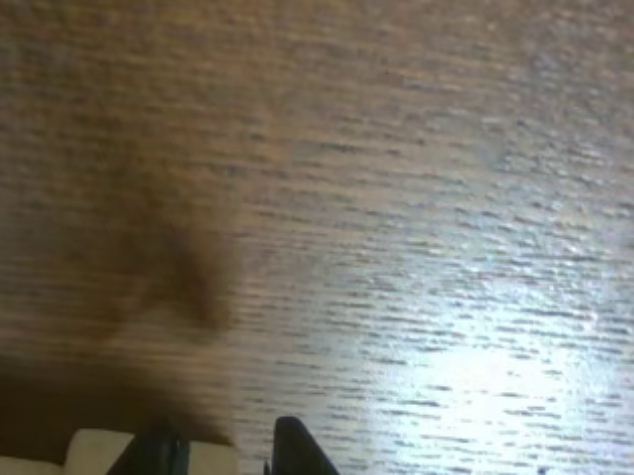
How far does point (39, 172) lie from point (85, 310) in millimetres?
25

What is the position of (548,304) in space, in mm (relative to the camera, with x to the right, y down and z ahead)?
(38, 11, 116)

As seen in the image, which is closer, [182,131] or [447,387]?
[182,131]

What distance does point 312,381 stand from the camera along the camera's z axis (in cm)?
11.7

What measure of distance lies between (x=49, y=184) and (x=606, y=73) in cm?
8.3

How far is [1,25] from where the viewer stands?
8.2 centimetres

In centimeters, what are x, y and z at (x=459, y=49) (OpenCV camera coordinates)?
(2.0, -2.6, 9.4)

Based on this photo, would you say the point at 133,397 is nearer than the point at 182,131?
No

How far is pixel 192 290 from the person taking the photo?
10.5 centimetres

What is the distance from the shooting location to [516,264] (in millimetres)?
112

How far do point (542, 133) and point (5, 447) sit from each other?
0.347 ft

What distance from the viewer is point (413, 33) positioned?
92 millimetres

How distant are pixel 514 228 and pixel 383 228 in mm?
21

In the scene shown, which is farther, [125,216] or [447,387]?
[447,387]

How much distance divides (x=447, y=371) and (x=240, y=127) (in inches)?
2.28

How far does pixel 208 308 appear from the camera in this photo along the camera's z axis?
0.351 ft

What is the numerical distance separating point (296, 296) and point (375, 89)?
0.036 m

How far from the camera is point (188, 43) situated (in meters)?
0.087

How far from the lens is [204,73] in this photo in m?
0.090

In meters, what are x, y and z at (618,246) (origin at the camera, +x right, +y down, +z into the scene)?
(0.048, 0.001, 0.113)

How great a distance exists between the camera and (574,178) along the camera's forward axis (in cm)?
10.6
